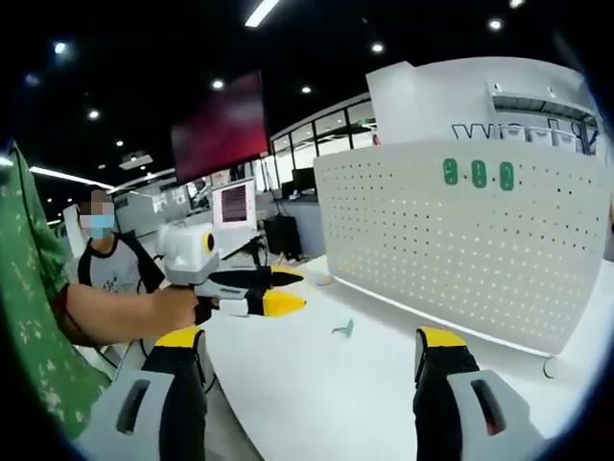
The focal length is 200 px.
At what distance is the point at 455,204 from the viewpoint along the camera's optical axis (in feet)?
0.914

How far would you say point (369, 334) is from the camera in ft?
1.253

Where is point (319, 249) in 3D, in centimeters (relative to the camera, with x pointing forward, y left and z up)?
(255.1, -12.2, -14.5)

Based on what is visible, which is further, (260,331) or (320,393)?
(260,331)

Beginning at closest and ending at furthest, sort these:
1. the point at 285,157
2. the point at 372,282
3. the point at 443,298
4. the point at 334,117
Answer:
1. the point at 443,298
2. the point at 372,282
3. the point at 334,117
4. the point at 285,157

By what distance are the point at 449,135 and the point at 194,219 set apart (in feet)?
14.727

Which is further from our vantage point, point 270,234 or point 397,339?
point 270,234

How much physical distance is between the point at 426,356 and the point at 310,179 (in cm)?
309.2

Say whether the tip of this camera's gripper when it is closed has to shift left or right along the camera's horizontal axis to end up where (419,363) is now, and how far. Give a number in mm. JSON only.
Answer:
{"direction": "right", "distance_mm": 41}

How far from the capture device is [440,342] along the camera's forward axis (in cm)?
7.4

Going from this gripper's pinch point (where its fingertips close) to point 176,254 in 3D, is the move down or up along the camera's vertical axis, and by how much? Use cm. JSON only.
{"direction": "up", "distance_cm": 3.6}

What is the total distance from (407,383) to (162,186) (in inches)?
264.21

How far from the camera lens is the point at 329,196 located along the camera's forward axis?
53.7cm

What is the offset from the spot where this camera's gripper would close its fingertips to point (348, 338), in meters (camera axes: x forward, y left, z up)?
(0.257, -0.069, -0.157)

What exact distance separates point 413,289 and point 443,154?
0.948 feet

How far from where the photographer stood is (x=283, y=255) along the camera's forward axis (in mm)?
2801

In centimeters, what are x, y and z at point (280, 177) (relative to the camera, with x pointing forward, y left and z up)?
(545.5, 82.8, 168.7)

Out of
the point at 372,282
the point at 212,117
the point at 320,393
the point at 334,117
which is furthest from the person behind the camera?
the point at 334,117

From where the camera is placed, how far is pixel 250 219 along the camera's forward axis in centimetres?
84.0

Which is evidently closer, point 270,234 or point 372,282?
point 372,282

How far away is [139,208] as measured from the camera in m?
4.442

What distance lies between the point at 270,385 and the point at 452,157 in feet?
1.652

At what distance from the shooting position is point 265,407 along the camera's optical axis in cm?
24.3

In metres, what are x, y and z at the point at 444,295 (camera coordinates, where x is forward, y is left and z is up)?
(0.337, -0.275, -0.118)

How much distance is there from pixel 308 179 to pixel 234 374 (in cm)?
293.5

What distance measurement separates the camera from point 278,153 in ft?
17.501

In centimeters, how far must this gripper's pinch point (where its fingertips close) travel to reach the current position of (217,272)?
18.7
